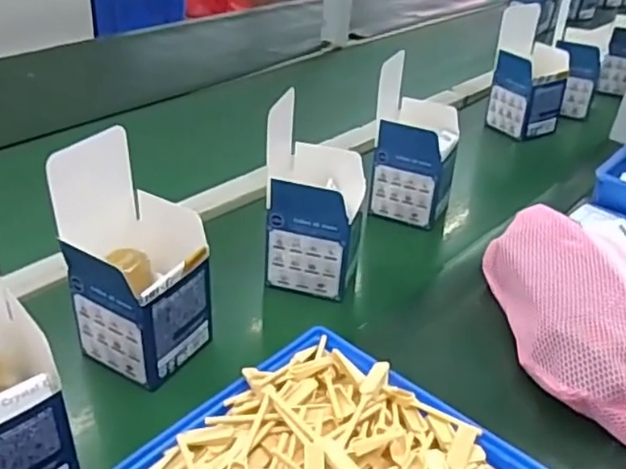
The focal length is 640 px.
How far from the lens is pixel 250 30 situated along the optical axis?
4.482ft

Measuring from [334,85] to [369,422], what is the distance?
98.2 cm

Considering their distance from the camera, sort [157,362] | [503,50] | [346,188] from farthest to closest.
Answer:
[503,50] > [346,188] > [157,362]

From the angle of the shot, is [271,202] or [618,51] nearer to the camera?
[271,202]

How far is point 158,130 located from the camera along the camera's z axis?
1.191 meters

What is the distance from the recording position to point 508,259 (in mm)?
615

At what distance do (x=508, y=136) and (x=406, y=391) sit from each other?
2.125 ft

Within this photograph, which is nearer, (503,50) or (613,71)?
(503,50)

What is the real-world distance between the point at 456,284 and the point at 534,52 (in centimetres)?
52.8

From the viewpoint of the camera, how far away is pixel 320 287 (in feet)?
2.080

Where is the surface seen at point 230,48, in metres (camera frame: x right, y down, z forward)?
(-0.162, -0.363, 1.255)

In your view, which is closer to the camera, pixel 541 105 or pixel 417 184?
pixel 417 184

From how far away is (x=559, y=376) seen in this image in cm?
51.0

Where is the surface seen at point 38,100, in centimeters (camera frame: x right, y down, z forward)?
(-45.9, -22.4, 107.3)

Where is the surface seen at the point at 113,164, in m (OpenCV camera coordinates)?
(-0.161, -0.056, 0.518)

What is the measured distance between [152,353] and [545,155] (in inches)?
34.04

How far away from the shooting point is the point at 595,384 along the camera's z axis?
0.497 m

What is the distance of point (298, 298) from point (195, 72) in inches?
27.49

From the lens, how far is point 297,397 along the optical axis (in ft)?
1.533

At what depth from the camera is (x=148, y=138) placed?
1.186 metres

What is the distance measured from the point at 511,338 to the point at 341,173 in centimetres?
22.9

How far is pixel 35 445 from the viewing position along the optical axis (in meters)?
0.402

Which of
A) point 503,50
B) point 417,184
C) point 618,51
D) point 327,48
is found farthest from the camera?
point 327,48
